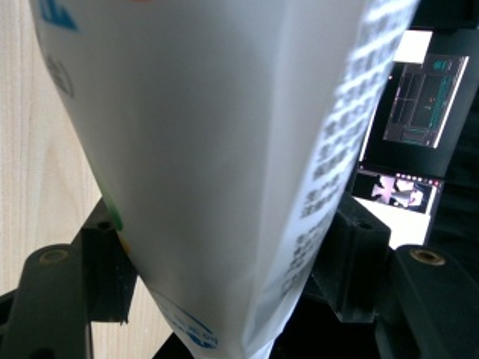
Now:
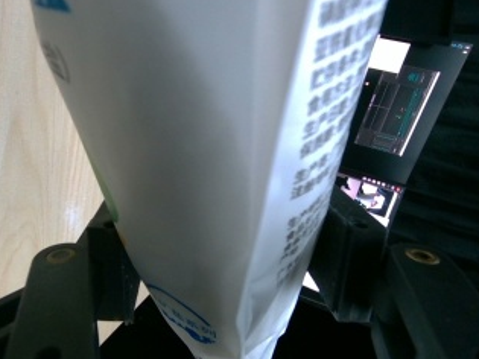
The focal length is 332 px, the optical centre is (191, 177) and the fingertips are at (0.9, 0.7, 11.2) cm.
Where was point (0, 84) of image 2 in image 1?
[34, 116]
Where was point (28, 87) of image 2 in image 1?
[59, 116]
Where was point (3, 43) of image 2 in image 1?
[35, 76]
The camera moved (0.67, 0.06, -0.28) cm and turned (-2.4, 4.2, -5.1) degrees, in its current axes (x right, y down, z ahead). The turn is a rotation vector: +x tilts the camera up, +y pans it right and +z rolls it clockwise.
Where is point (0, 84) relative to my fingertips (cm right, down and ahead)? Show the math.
Same point in image 1: (34, 116)
Lens distortion: small
Corrected for the turn = (34, 116) rotated by (2.4, -4.2, 5.1) degrees = (8, 83)
Disparity in x = 8 − 0 = 8 px, too small to triangulate
Depth ≈ 17.8 cm
Right of the camera = (x − centre x) × depth ÷ focal length = (0 − 191) × 17.8 ÷ 332 = -10.2 cm
Down from the camera = (y − centre y) × depth ÷ focal length = (84 − 177) × 17.8 ÷ 332 = -5.0 cm
From the fingertips = (right, down, depth) − fingertips = (-10.2, -5.0, 17.8) − (0.9, 0.7, 11.2) = (-11.1, -5.7, 6.6) cm
Between the fingers? no
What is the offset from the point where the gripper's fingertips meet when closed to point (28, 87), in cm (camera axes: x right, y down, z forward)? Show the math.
Same point in image 1: (59, 116)
Lens distortion: small
Corrected for the turn = (59, 116) rotated by (2.4, -4.2, 5.1) degrees = (35, 86)
Disparity in x = 35 − 28 = 7 px, too small to triangulate
Depth ≈ 19.5 cm
Right of the camera = (x − centre x) × depth ÷ focal length = (28 − 191) × 19.5 ÷ 332 = -9.6 cm
Down from the camera = (y − centre y) × depth ÷ focal length = (87 − 177) × 19.5 ÷ 332 = -5.3 cm
From the fingertips = (right, down, depth) − fingertips = (-9.6, -5.3, 19.5) − (0.9, 0.7, 11.2) = (-10.5, -6.0, 8.3) cm
Between the fingers? no
